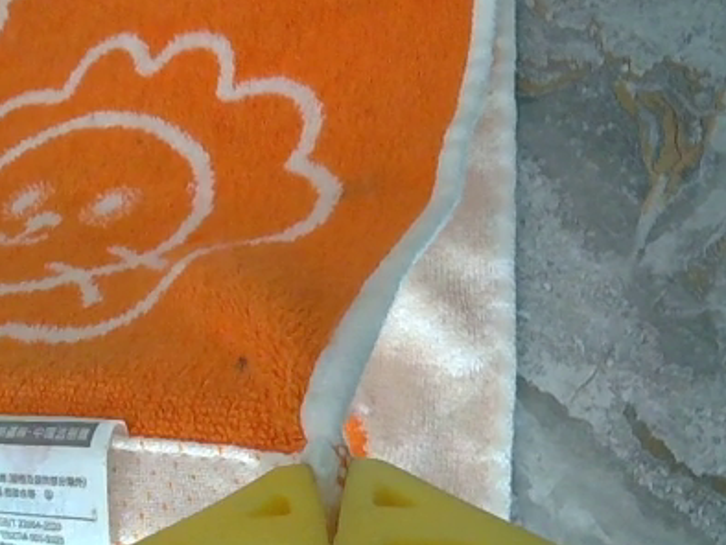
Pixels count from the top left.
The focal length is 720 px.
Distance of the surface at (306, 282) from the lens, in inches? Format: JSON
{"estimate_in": 5.2}
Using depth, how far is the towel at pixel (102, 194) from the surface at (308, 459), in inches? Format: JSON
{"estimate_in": 5.9}
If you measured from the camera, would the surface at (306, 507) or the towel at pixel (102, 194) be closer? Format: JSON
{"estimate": "surface at (306, 507)"}
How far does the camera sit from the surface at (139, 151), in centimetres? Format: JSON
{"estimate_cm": 22.1}
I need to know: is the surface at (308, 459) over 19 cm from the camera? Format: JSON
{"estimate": false}
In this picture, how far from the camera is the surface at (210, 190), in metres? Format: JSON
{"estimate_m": 0.202}
